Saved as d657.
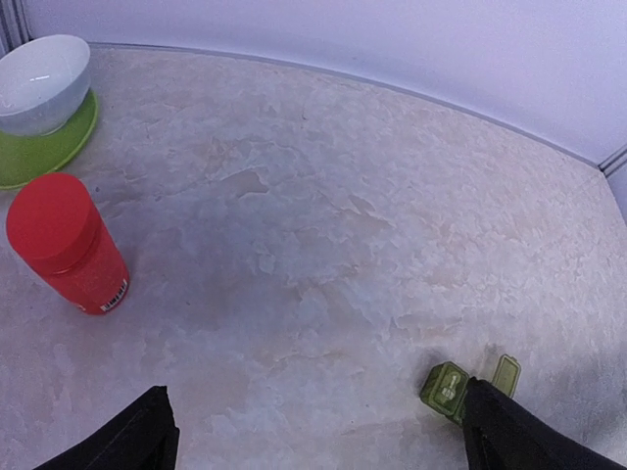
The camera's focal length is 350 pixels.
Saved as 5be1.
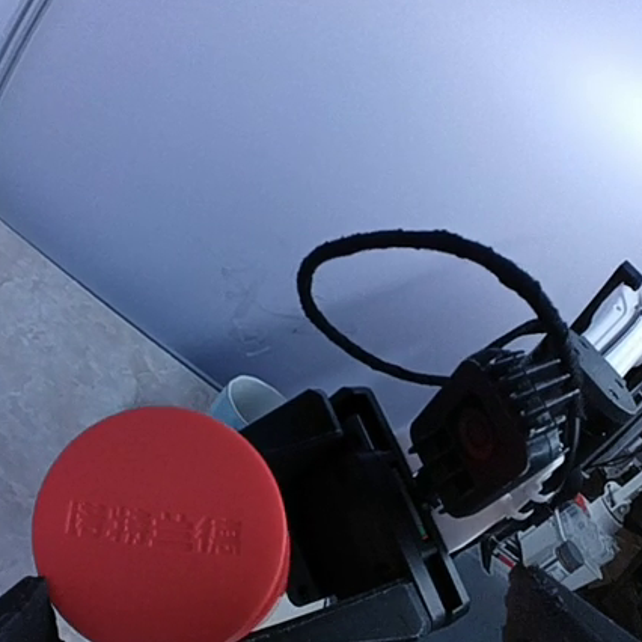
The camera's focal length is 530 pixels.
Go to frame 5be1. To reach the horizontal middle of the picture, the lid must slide right.
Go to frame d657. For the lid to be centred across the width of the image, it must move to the right.
